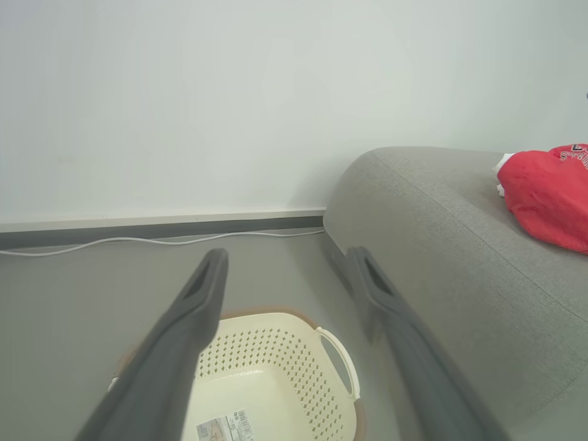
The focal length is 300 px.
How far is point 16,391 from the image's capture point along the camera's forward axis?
0.426 meters

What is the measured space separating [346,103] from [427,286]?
1.569 ft

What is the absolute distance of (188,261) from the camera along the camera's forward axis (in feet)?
2.394

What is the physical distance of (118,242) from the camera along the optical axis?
72.3 centimetres

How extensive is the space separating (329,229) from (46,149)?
2.031 feet

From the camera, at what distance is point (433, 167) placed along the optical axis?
1.969 feet

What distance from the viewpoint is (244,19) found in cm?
55.2

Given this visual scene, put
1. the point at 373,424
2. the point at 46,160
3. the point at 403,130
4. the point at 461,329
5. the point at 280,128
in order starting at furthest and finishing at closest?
1. the point at 403,130
2. the point at 280,128
3. the point at 46,160
4. the point at 373,424
5. the point at 461,329

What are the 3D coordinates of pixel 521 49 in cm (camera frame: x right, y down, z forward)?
(65.0, -48.9, 83.5)

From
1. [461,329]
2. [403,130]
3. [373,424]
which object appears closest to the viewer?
[461,329]

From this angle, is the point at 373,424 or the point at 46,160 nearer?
the point at 373,424

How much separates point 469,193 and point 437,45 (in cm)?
43.7

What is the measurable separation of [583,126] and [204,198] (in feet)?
5.218

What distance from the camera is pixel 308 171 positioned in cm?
83.9

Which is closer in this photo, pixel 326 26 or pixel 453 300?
pixel 453 300

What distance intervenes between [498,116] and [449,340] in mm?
869

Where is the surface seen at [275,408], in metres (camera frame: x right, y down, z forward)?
(-0.030, 0.323, 0.493)

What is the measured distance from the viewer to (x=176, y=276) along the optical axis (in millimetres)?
682

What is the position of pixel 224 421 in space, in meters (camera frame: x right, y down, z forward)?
(-0.110, 0.321, 0.458)

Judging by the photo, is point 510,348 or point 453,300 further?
point 453,300

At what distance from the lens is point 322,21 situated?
1.981ft

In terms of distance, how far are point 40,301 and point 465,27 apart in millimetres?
1124

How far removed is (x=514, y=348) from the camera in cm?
38.3
